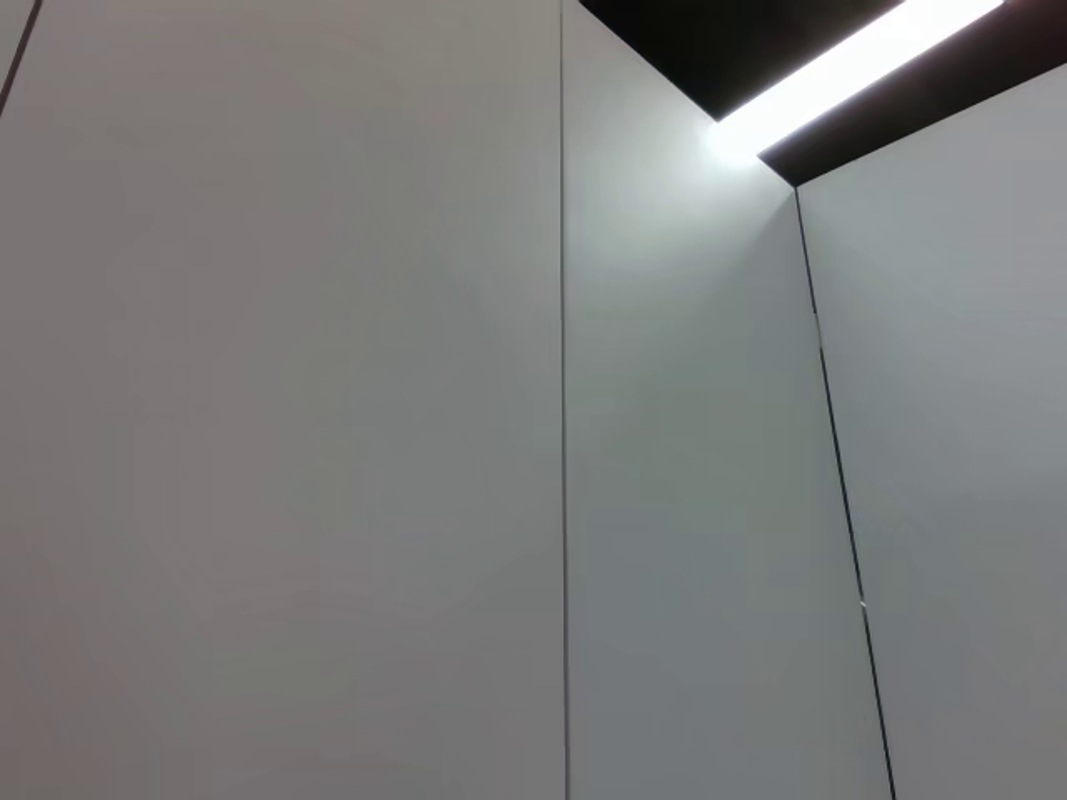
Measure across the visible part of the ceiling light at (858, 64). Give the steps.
Real size ~ 14.2 cm
Edge pixels: (844, 40), (871, 84)
Size in pixels = sqrt((871 - 844)**2 + (84 - 40)**2) = 52 px
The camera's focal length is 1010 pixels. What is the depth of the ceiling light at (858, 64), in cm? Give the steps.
Depth = focal length * real size / size in pixels = 1010 * 14.2 / 52 = 275.8 cm
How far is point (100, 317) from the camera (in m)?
0.50
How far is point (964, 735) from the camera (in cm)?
91.9
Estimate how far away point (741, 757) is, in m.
0.78
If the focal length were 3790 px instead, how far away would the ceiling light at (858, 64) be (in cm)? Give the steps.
Depth = focal length * real size / size in pixels = 3790 * 14.2 / 52 = 1035.0 cm
